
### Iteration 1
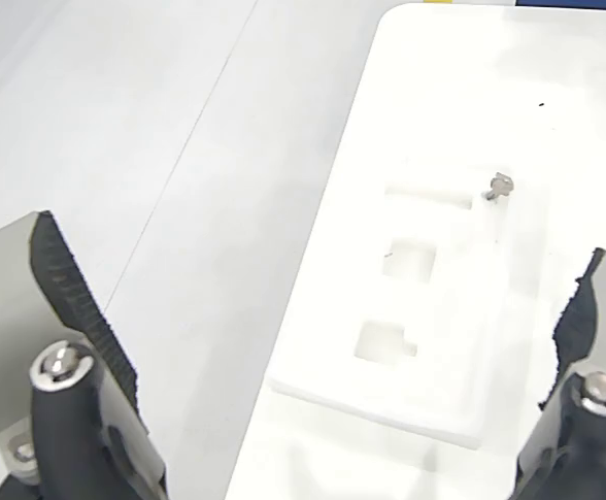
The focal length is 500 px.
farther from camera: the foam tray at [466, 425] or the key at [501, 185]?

The key.

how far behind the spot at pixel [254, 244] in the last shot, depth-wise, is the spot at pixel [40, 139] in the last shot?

~36.6 centimeters.


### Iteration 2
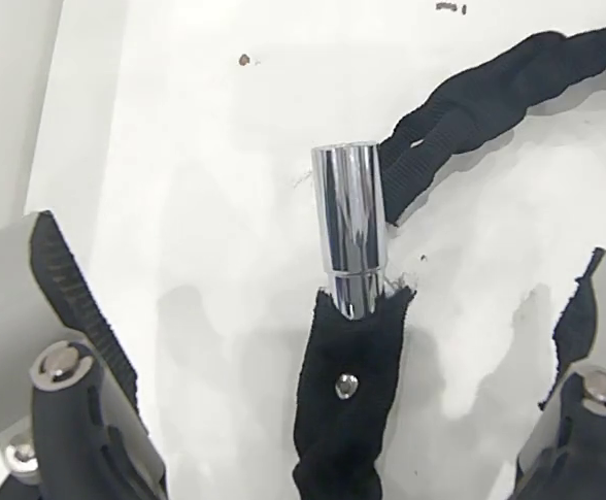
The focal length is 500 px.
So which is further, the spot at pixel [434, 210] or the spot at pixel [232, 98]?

The spot at pixel [232, 98].

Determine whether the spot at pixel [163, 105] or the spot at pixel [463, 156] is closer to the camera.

The spot at pixel [463, 156].

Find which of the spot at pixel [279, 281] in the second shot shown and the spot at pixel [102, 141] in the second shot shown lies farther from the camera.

The spot at pixel [102, 141] in the second shot shown.


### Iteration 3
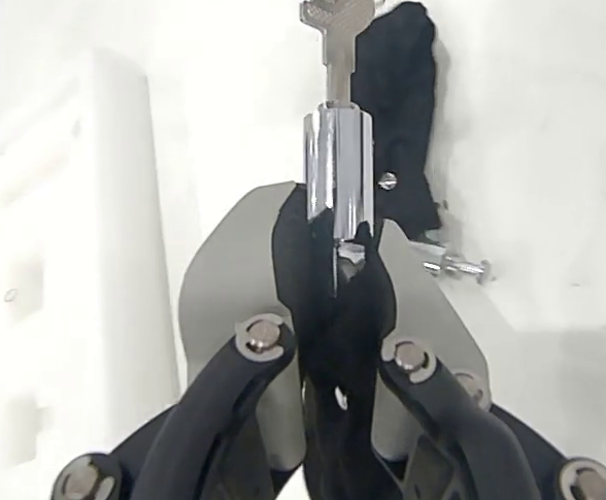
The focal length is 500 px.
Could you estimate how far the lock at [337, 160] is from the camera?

~12.5 centimeters.

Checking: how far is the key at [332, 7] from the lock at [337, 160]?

~4.8 centimeters.

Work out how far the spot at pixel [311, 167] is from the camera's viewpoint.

~12.9 centimeters.

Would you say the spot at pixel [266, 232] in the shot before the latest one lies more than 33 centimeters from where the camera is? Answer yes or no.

No.

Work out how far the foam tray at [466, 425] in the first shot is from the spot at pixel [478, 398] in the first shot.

~2.5 centimeters.

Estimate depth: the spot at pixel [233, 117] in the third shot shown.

~31.0 centimeters.

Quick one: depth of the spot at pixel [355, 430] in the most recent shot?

~10.8 centimeters.

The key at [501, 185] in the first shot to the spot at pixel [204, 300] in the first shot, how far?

~90.8 centimeters.

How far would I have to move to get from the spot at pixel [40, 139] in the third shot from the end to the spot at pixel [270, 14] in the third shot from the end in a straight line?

~89.2 centimeters.

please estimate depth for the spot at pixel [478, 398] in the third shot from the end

~41.5 centimeters.

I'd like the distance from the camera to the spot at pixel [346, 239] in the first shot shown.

~52.6 centimeters.

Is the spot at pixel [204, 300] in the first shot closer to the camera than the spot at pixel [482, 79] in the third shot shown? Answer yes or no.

No.

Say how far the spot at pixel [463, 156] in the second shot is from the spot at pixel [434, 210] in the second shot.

~2.2 centimeters.

